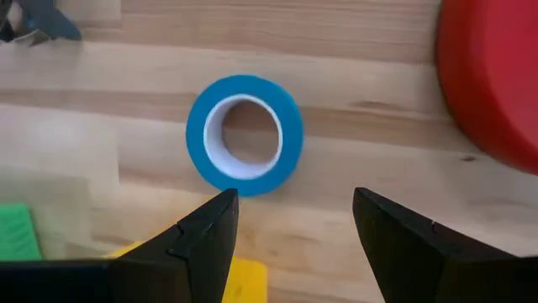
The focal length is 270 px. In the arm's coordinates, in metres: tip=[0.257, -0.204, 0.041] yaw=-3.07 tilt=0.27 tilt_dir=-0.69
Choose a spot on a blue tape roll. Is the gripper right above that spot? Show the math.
Blue tape roll: at (230, 173)
Spot straight below the gripper: (308, 168)
Error right in the picture ≈ -0.040 m
Error up in the picture ≈ 0.001 m
Picture right, in the arm's axes = (cos(yaw), sin(yaw)) = (cos(-3.07), sin(-3.07)) = (-0.997, -0.072)
Picture up, in the arm's axes = (-sin(yaw), cos(yaw)) = (0.072, -0.997)
Move = error right × picture right + error up × picture up = -0.040 × (-0.997, -0.072) + 0.001 × (0.072, -0.997) = (0.040, 0.002) m
Target = tip + move = (0.257, -0.204) + (0.040, 0.002) = (0.297, -0.202) m
Distance to move = √(0.040² + 0.002²) = 0.040 m
Lined up (within 0.02 m)? 0.040 ≥ 0.02, so no
